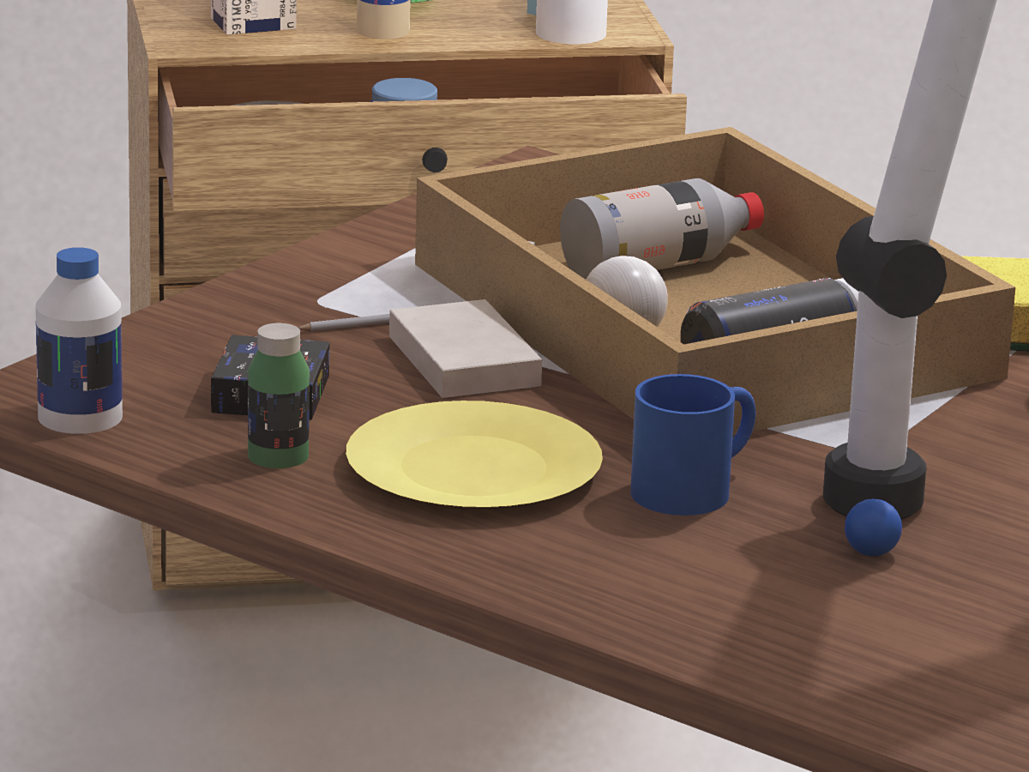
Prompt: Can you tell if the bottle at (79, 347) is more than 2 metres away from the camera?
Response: Yes.

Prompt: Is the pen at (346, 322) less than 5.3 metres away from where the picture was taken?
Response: Yes.

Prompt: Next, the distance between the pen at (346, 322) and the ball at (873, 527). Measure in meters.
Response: Approximately 0.54 metres.

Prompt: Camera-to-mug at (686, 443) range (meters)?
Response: About 2.54 metres.

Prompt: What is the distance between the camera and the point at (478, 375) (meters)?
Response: Close to 2.74 metres.

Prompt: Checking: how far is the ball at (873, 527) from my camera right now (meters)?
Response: 2.49 metres from the camera.

